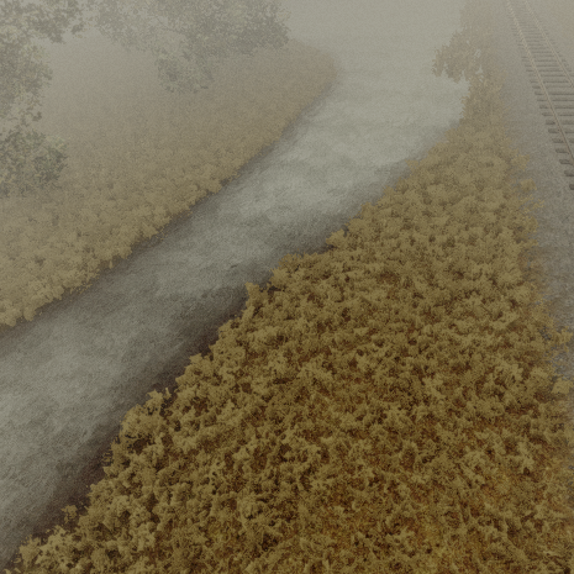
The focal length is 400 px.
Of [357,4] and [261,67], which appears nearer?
[261,67]

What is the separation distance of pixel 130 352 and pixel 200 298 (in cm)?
275

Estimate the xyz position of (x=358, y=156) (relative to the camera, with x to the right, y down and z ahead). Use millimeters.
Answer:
(3735, -6827, 19739)

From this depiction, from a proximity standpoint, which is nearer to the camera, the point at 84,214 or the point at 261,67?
the point at 84,214

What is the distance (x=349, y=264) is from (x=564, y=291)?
638 cm

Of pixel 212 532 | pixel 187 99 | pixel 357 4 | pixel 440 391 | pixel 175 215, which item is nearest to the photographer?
pixel 212 532

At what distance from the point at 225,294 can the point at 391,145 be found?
1260cm

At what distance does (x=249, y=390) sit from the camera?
1106 cm

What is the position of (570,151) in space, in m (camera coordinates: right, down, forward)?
(11.93, -5.72, 15.49)

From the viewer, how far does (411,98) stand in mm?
24418

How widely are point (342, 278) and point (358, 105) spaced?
53.9 ft

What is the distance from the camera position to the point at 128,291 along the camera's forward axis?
14.7 m

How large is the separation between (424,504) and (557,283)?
7.47m

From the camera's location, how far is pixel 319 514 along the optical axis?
876cm

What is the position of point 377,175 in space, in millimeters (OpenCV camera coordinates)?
(4286, -5300, 18054)

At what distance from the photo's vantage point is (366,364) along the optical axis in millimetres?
10597

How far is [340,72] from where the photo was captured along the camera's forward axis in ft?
96.7

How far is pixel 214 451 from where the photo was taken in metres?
10.1

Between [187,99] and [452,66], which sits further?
[187,99]

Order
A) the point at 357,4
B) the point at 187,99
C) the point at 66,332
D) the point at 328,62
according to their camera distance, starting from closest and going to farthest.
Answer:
1. the point at 66,332
2. the point at 187,99
3. the point at 328,62
4. the point at 357,4

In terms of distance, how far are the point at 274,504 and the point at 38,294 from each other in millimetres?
10866

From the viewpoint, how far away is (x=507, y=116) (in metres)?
19.4

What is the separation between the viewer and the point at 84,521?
350 inches
